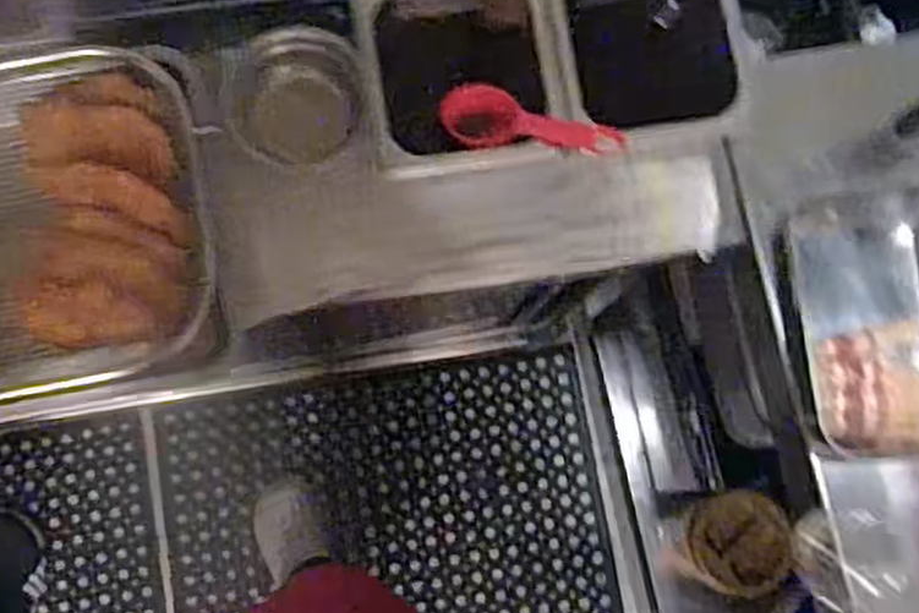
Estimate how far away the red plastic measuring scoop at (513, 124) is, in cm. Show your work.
Endpoints: (440, 124), (620, 131)
True span ~ 15.1 cm
Apparent span = sqrt((620 - 440)**2 + (131 - 124)**2) = 180 px
Focal length ~ 880 px
Distance = focal length * true span / apparent span = 880 * 15.1 / 180 = 73.8 cm
